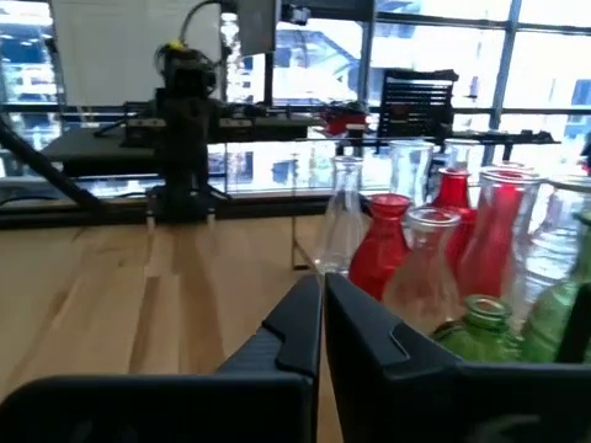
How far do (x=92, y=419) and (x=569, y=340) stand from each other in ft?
0.561

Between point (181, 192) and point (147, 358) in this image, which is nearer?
point (147, 358)

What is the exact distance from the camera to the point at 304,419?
37mm

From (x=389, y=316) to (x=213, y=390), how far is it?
51 mm

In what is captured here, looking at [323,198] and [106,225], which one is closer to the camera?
[106,225]

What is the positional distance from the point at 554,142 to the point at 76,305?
3.410 metres

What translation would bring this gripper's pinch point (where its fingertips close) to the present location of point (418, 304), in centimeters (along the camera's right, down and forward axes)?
(8.5, 4.4, 19.5)

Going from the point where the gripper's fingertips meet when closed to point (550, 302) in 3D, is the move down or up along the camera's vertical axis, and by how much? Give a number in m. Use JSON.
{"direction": "down", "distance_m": 0.032}

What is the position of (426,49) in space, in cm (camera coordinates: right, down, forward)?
(125.8, -165.2, 386.6)

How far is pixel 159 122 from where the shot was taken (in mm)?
541

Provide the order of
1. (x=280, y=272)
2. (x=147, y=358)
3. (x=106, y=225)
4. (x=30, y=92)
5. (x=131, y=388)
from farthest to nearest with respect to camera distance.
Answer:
(x=30, y=92), (x=106, y=225), (x=280, y=272), (x=147, y=358), (x=131, y=388)

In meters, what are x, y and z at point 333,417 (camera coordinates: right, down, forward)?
(0.029, 0.155, 0.316)

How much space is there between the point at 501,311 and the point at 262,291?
1.025 feet

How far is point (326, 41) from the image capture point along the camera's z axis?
11.780ft

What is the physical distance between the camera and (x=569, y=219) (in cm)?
31.7

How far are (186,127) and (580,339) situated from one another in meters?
0.489

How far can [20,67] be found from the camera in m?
3.006

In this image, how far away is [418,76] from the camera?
2408mm

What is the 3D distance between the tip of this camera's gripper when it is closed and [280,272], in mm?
449

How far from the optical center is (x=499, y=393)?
1.38 inches

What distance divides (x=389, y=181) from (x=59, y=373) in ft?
1.255

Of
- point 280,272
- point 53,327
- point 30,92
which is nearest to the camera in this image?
point 53,327

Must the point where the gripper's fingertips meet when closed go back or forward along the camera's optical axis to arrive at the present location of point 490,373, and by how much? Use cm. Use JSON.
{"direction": "back", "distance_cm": 7.4}

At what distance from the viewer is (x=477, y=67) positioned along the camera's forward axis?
4.004 metres

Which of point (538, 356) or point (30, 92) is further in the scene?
point (30, 92)

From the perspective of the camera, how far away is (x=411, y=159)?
438 millimetres

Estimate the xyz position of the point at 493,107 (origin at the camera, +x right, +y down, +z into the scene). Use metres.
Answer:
(2.029, -1.171, 4.151)
